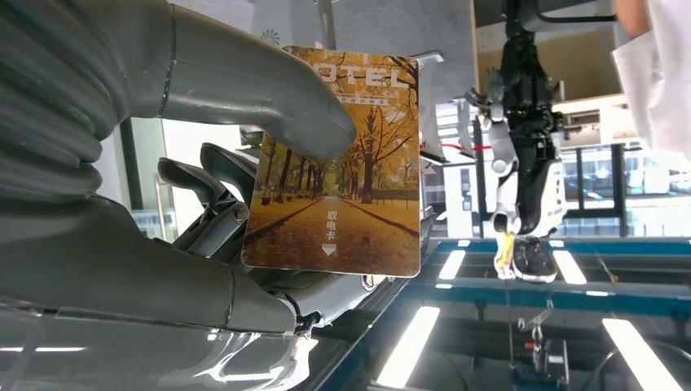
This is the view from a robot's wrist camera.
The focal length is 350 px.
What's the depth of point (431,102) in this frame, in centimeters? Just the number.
365.8
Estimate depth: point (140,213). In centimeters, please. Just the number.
332.8
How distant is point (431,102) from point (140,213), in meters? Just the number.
3.092
